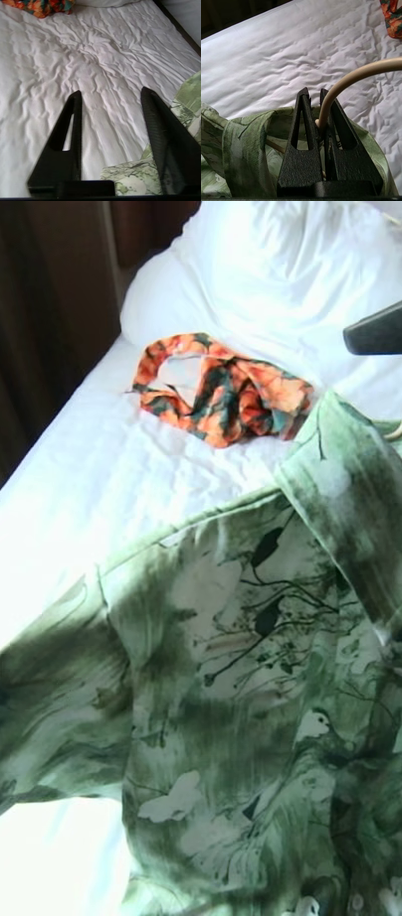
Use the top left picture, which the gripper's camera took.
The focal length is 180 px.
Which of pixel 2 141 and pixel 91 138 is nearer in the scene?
pixel 2 141

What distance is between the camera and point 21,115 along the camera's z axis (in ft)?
1.620

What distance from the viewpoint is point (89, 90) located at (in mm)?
612

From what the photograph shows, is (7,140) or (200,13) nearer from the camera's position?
(7,140)

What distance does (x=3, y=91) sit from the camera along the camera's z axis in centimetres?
52.0

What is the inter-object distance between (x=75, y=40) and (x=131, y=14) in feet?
1.407

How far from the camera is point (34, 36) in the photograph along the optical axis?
2.300 ft

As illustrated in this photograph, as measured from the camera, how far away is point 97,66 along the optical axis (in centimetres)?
69.4

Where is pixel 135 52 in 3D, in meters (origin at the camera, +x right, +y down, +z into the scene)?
(0.153, -0.212, 0.803)

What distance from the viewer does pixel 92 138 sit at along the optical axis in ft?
1.647

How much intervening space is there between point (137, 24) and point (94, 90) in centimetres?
54.4

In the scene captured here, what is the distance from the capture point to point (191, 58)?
34.73 inches

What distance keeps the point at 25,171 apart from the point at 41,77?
0.302 metres

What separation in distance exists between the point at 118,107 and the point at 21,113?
0.980 ft

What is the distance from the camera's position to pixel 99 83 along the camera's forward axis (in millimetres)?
642

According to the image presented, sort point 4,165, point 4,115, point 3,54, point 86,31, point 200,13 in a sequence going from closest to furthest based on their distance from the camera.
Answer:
1. point 4,165
2. point 4,115
3. point 3,54
4. point 86,31
5. point 200,13

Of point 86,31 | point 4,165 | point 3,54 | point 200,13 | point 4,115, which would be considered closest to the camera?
point 4,165

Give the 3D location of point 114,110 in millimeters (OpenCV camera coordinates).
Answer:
(46, 34, 591)

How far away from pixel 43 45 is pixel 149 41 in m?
0.500

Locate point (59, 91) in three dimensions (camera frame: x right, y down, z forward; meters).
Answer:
(-0.132, -0.029, 0.580)

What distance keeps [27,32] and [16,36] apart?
2.12 inches

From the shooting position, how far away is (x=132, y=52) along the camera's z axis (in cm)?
80.2

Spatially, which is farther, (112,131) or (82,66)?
(82,66)
